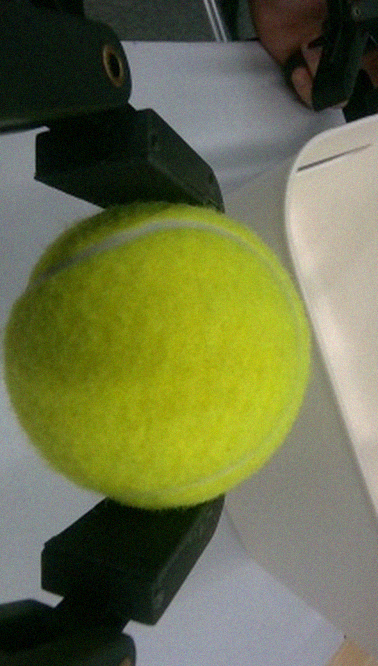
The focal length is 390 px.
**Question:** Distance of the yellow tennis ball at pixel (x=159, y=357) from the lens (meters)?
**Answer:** 0.071 m

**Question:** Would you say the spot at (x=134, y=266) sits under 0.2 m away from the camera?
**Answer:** yes

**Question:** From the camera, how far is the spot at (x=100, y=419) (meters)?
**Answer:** 0.074 m

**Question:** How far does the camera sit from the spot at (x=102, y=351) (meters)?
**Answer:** 0.072 m

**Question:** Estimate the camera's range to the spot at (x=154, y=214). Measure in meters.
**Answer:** 0.081 m

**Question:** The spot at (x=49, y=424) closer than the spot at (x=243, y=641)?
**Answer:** yes

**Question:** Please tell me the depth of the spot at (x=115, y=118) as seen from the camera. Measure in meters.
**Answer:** 0.069 m

